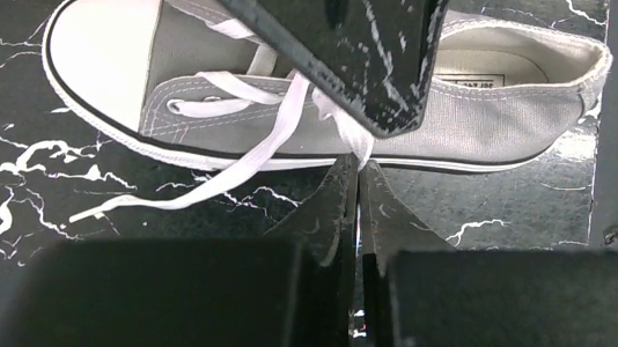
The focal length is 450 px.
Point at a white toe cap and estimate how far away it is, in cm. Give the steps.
Position in the image: (97, 49)
Edges: (49, 40), (148, 57)
Apparent size = sqrt((148 - 49)^2 + (57 - 40)^2) = 100 px
Actual size ≈ 4.7 cm
Depth = focal length * actual size / apparent size = 450 * 4.7 / 100 = 21.1 cm
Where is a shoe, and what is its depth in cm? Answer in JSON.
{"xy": [147, 58], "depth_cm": 20.1}
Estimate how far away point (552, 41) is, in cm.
18.2
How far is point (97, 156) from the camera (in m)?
0.24
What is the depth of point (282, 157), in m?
0.21
